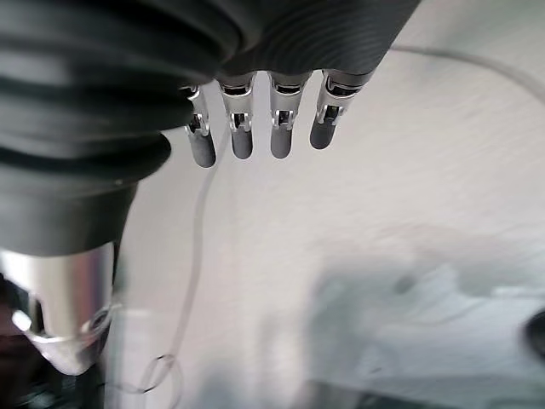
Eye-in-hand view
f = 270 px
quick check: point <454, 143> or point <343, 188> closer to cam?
point <454, 143>
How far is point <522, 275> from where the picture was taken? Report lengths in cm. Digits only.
41.0
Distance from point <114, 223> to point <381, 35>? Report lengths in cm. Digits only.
8.2
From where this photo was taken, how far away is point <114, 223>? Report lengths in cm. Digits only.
6.0
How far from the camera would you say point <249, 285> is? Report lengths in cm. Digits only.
72.3
